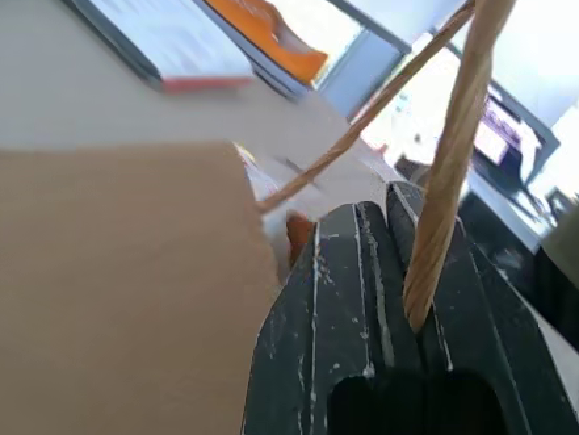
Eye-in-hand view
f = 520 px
the spot at (260, 343) depth estimate (meters) ... 0.06
camera range gap the spot at (189, 44) over the spot at (339, 276) (meters) ... 0.48
distance from the spot at (339, 276) to the spot at (168, 41) (meters) ... 0.51
